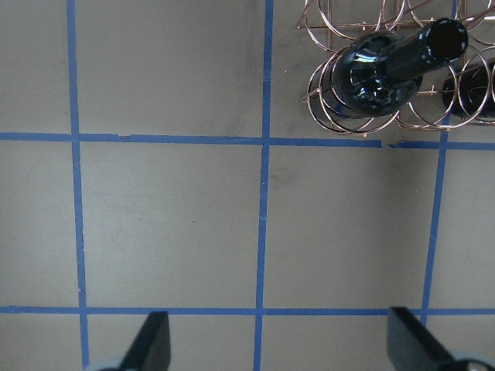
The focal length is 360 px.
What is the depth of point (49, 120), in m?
0.454
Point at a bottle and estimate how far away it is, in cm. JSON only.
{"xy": [375, 77], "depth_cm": 28.4}
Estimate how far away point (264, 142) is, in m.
0.468
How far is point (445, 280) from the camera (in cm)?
50.8
